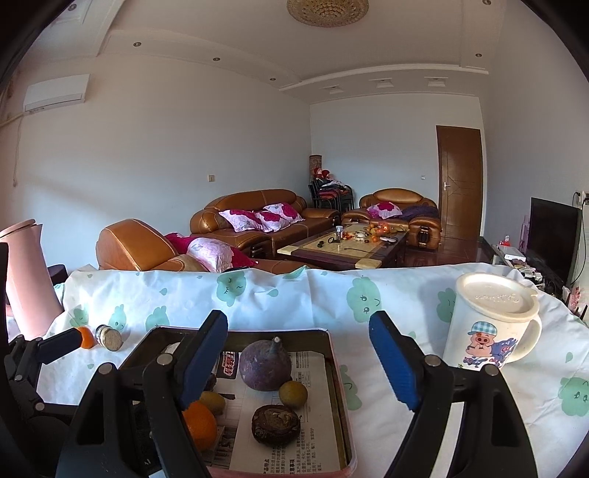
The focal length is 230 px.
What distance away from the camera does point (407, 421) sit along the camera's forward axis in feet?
0.45

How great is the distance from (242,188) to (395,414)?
3328 mm

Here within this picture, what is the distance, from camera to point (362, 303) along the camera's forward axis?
0.27 meters

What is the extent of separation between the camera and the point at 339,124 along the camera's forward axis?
4027 mm

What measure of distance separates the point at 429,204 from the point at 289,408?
386.1 centimetres

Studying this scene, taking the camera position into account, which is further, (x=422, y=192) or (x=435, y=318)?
(x=422, y=192)

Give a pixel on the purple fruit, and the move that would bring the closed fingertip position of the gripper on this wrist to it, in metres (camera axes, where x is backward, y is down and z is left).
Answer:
(266, 366), offset (-0.046, 0.060, 0.028)

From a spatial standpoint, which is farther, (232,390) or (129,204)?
(129,204)

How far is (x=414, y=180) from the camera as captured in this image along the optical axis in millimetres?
3604

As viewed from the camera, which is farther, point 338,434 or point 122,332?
point 122,332

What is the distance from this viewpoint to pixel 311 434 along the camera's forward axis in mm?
138

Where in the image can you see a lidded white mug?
[493,324]

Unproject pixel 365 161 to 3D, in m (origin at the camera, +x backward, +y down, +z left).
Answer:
(-3.978, -1.781, -1.319)

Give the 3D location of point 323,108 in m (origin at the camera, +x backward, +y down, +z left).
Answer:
(-4.085, -3.093, -0.545)

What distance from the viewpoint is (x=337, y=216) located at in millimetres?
3622

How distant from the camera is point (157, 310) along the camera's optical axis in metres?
0.28

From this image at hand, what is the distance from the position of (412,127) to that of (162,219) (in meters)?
4.30

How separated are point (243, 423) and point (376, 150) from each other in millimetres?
4508

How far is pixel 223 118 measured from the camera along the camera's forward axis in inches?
103.71
